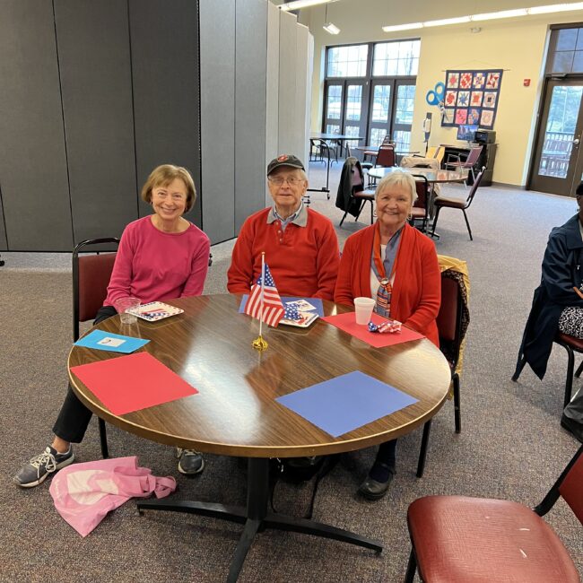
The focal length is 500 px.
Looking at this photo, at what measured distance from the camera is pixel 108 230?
16.9 feet

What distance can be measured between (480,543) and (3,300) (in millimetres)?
3915

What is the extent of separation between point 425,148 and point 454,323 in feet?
35.9

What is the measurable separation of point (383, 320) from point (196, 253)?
1.00m

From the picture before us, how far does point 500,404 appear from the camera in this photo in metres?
2.75

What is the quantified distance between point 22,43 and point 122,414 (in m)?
4.64

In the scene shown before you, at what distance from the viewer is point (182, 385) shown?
4.49 feet

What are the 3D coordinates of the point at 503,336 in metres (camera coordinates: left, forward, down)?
(-1.55, 3.63, 0.33)

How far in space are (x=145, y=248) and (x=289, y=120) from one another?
16.4ft

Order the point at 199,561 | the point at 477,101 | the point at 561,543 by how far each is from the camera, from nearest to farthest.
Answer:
1. the point at 561,543
2. the point at 199,561
3. the point at 477,101

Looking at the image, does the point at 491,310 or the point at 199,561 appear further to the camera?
the point at 491,310

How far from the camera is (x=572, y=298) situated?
2.63m

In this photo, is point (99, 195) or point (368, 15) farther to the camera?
point (368, 15)

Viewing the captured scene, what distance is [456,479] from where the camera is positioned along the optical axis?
215 cm

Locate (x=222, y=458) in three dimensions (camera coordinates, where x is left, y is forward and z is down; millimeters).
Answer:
(307, 2232, 750)

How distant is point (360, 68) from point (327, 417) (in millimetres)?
14255

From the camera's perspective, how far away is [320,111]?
15.1 m

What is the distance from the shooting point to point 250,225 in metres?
2.44

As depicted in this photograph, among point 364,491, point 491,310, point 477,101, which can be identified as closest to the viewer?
point 364,491

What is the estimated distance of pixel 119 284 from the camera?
7.54 ft

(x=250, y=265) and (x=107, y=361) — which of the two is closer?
(x=107, y=361)

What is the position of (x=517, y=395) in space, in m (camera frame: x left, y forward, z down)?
(-1.29, 2.85, 0.60)

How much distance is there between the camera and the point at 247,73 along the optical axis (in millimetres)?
5660
